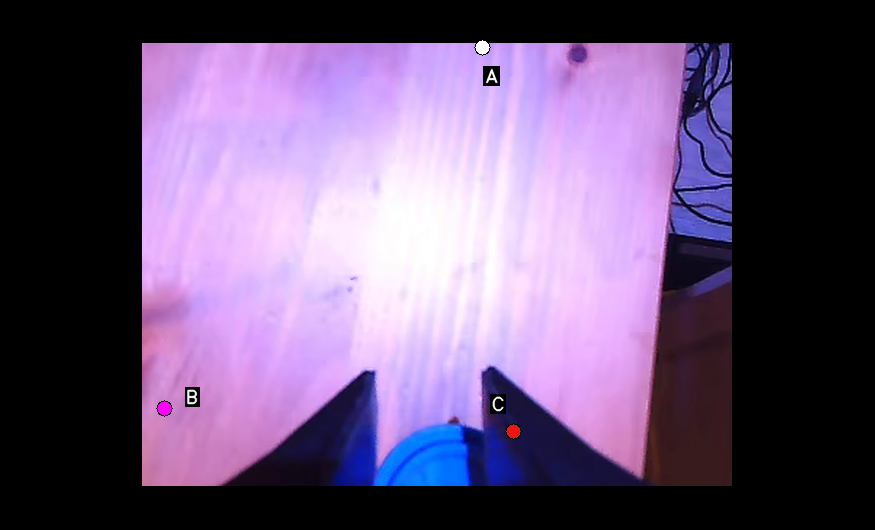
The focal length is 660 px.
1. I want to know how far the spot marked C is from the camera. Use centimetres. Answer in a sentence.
It's about 10 cm away.
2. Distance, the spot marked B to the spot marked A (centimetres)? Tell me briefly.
Estimated: 18 cm.
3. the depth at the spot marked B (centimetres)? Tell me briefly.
Looks like 23 cm.
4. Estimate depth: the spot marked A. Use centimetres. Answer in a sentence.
The depth is 26 cm.
